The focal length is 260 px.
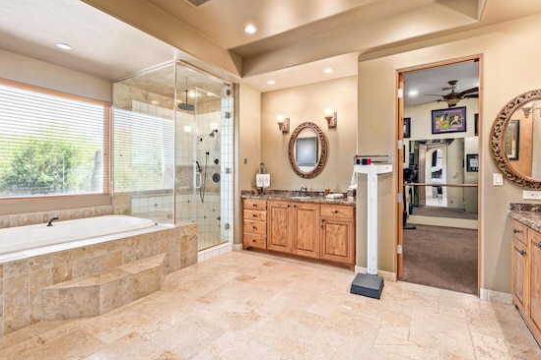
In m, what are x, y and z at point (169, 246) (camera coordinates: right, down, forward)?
(-1.30, 0.85, 3.38)

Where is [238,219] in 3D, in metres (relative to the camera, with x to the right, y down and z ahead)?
(-0.53, 0.67, 4.44)

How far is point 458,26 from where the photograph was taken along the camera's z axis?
2.65m

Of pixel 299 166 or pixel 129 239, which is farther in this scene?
pixel 299 166

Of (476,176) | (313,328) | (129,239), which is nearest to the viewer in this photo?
(313,328)

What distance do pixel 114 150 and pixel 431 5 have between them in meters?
4.61

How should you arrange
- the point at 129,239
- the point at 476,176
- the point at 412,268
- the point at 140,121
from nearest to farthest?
the point at 129,239 → the point at 412,268 → the point at 140,121 → the point at 476,176

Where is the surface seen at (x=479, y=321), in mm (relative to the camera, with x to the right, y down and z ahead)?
(1799, 1216, 2312)

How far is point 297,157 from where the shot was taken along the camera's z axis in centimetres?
449

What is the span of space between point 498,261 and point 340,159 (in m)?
2.21

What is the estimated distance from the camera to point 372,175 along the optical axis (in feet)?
9.78

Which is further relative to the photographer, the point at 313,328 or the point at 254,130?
the point at 254,130

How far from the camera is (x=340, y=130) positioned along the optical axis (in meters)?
4.16

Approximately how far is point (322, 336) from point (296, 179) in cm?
277

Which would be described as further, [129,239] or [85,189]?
[85,189]

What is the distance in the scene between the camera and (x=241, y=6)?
280cm

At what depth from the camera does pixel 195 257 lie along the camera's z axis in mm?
3742

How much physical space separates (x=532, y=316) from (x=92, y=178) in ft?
16.8

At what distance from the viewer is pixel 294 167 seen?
4.53 metres

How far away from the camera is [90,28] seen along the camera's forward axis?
259 cm

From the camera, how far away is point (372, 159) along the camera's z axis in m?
3.21

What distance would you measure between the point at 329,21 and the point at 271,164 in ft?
7.90

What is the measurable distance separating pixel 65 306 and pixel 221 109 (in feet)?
10.8
